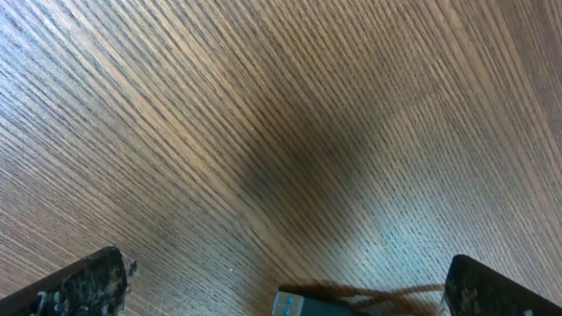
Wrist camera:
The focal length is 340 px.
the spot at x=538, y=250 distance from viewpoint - 7.1 inches
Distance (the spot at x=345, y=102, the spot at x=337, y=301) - 4.3 inches
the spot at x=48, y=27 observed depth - 4.2 inches
